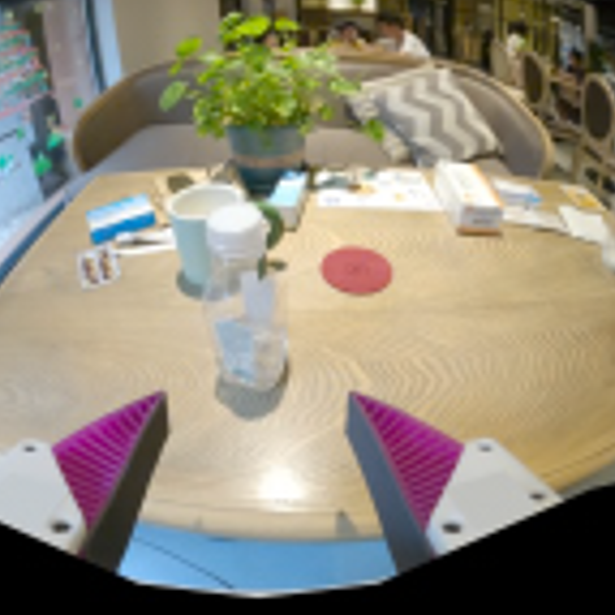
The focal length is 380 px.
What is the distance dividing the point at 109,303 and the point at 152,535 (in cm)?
76.1

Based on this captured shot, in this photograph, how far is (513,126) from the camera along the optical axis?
116.7 cm

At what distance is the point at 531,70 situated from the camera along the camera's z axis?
2.120m

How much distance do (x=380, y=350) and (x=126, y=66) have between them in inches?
75.19

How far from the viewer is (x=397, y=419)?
137 millimetres

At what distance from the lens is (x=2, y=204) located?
968 millimetres

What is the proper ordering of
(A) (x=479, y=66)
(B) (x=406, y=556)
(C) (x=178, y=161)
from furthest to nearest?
1. (A) (x=479, y=66)
2. (C) (x=178, y=161)
3. (B) (x=406, y=556)

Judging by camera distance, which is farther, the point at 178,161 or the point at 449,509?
the point at 178,161

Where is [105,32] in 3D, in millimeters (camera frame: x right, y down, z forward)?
(-952, -1319, 1255)

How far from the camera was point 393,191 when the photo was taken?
0.618 meters

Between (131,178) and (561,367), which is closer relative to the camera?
(561,367)

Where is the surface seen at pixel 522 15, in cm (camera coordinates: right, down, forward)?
(392.0, -459.7, 396.6)

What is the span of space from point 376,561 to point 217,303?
33.70 inches

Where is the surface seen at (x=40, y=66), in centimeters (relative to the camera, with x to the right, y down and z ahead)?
(-106.5, -95.3, 99.2)

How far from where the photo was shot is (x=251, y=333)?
282 millimetres

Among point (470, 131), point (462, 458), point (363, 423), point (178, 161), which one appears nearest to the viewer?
point (462, 458)

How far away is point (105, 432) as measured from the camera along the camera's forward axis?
4.44 inches

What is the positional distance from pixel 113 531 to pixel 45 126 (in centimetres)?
165.6

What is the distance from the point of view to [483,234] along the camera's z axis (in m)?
0.526

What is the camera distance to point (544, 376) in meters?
0.335

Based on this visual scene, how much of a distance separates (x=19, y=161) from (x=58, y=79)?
18.34 inches

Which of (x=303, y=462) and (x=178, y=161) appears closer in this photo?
(x=303, y=462)

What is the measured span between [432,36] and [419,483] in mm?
6618
